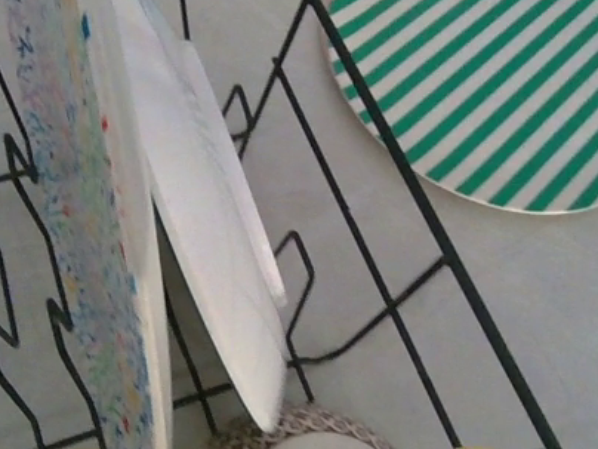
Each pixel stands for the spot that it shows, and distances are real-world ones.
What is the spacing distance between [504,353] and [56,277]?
0.226m

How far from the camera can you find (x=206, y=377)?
292 millimetres

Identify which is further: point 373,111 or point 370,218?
point 370,218

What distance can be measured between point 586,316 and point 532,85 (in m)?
0.166

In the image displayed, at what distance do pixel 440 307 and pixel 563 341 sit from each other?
77 millimetres

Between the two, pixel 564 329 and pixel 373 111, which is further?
pixel 564 329

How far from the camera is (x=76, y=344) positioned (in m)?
0.294

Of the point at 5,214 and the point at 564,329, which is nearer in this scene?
the point at 5,214

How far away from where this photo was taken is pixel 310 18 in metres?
0.429

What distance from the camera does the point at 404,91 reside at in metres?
0.401

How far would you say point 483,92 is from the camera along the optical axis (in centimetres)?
41.1

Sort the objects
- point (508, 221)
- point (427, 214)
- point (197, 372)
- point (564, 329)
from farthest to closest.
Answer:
point (508, 221), point (564, 329), point (197, 372), point (427, 214)

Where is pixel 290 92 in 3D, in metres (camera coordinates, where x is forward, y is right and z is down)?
(0.316, -0.005, -0.070)

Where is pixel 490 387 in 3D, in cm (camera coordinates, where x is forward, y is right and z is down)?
(32.7, 10.8, 9.2)

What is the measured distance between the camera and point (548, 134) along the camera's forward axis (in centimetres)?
40.3

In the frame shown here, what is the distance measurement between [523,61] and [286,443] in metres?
0.331

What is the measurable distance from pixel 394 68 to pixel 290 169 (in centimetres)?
10.8

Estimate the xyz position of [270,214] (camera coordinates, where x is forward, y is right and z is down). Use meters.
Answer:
(0.353, -0.018, -0.006)

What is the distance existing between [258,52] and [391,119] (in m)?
0.104

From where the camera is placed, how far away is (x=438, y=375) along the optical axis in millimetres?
325

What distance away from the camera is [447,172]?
375 millimetres

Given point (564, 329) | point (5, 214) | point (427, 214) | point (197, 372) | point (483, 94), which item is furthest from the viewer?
point (483, 94)

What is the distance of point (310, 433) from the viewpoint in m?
0.229
